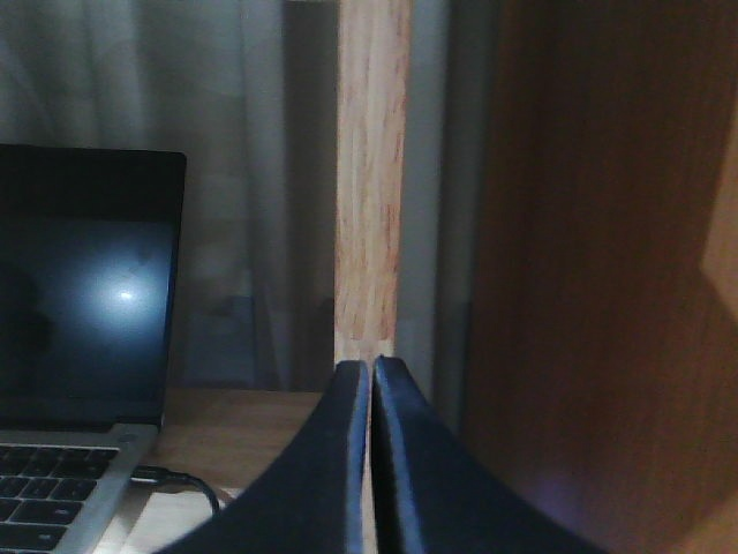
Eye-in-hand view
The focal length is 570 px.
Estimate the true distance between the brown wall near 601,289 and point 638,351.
5.5 cm
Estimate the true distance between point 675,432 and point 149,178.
42.2 cm
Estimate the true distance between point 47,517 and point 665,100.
42.8 cm
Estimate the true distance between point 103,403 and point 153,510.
10.4 cm
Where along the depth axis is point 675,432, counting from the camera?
32.4 cm
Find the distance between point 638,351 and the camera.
35.8 cm
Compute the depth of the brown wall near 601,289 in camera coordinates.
39.9 cm
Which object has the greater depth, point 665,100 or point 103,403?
Point 103,403
